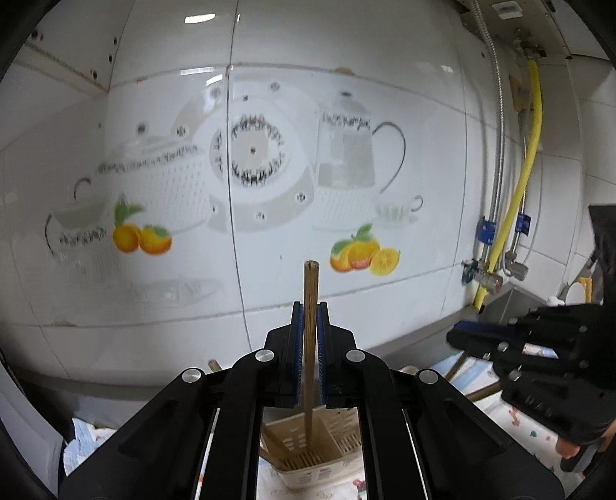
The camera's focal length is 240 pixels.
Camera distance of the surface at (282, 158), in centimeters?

20.7 centimeters

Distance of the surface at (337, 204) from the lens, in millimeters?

241 millimeters

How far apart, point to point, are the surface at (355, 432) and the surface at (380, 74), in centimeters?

46.7 centimeters

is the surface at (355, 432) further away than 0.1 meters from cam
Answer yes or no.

yes

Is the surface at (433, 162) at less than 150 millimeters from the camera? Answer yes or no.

no

